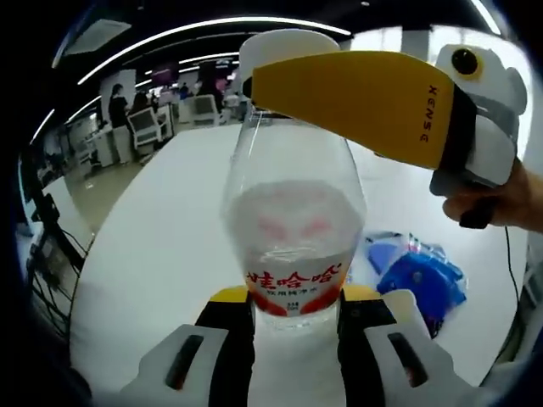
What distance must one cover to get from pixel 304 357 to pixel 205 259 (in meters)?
0.18

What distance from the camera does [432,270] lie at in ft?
0.56

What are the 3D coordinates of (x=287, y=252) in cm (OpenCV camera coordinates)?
(-0.1, 1.5, 6.4)

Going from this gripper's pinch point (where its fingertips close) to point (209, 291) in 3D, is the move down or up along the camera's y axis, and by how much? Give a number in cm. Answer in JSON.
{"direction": "down", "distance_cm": 5.4}

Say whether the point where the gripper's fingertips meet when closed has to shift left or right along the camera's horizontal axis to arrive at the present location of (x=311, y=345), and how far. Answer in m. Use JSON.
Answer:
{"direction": "right", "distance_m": 0.027}

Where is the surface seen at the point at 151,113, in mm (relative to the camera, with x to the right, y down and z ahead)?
(-1809, -1258, 1584)

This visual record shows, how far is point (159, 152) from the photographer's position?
549mm

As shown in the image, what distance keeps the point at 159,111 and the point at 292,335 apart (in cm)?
364.7

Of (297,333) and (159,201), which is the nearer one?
(297,333)

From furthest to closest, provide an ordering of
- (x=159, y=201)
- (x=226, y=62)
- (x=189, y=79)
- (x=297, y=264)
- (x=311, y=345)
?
(x=189, y=79) > (x=226, y=62) > (x=159, y=201) > (x=311, y=345) > (x=297, y=264)

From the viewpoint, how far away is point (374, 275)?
224 millimetres

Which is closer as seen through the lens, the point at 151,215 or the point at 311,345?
the point at 311,345

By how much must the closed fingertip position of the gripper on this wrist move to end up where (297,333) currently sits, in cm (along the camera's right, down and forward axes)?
(1.1, 8.7, 4.1)

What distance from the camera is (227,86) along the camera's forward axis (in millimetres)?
2440

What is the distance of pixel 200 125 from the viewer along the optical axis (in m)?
2.14

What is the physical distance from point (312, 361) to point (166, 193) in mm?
421

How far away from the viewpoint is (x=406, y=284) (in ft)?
0.60

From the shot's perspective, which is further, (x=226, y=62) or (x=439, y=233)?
(x=226, y=62)

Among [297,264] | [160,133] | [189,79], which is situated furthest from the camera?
[189,79]

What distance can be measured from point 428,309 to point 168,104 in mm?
3726

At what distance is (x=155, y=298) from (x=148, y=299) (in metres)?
0.01

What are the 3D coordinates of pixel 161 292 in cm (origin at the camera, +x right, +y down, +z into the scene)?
(-17.3, 11.2, 17.9)

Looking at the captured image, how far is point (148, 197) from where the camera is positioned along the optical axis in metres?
0.33

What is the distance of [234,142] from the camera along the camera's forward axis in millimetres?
608

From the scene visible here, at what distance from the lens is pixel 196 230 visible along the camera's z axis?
0.27 metres

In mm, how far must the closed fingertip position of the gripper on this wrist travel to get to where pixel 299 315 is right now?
42

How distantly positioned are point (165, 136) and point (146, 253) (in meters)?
2.69
